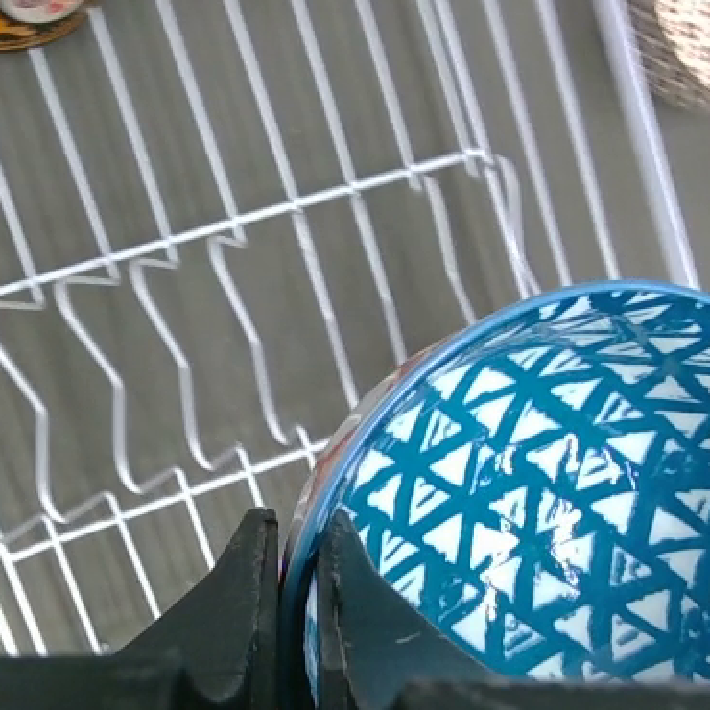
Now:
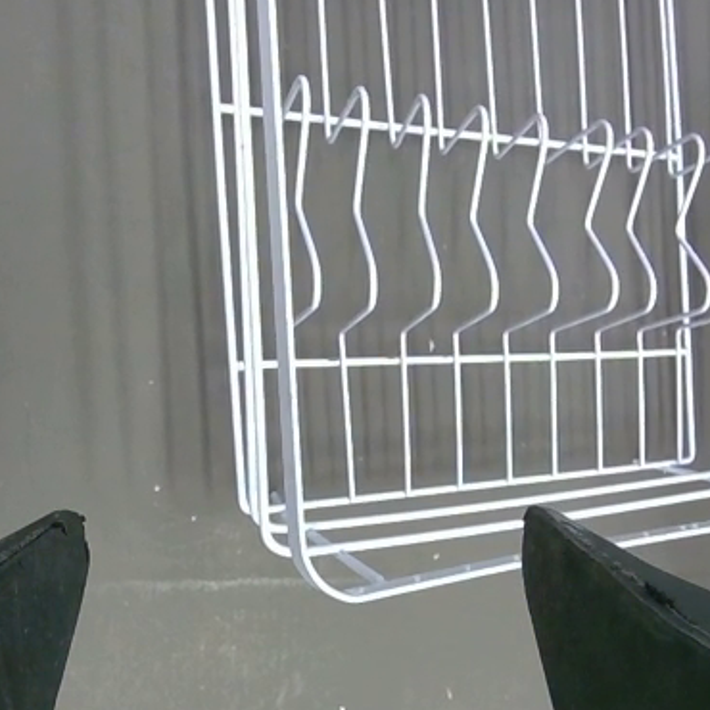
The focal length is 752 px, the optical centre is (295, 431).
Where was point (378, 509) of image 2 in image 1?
hidden
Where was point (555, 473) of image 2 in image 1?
hidden
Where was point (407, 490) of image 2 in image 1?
hidden
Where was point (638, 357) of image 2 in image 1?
hidden
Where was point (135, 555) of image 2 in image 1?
out of view
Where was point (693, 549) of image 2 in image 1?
hidden
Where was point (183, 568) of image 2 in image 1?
out of view
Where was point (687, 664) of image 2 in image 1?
on the gripper
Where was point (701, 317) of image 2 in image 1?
hidden
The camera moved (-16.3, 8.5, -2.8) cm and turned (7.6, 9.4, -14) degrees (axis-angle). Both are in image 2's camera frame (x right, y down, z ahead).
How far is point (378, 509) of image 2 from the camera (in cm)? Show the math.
Match in image 1: hidden, so can't triangulate
Depth by eye ≈ 36.5 cm
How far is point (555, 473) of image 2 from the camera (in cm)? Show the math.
Match in image 1: hidden, so can't triangulate
Depth by eye ≈ 40.9 cm
